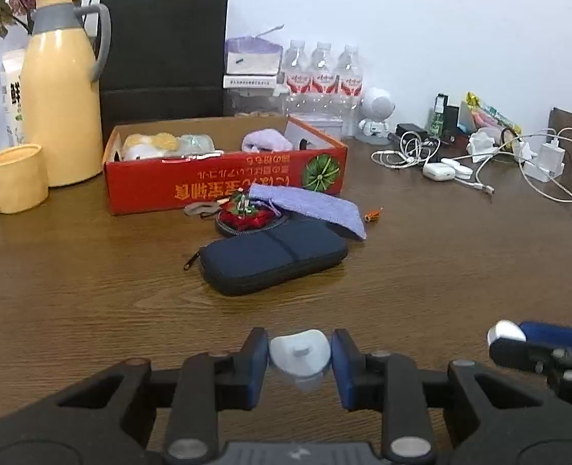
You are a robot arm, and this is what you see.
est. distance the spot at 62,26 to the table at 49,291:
40.4 cm
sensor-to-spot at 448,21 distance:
81.3 cm
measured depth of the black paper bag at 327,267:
not in view
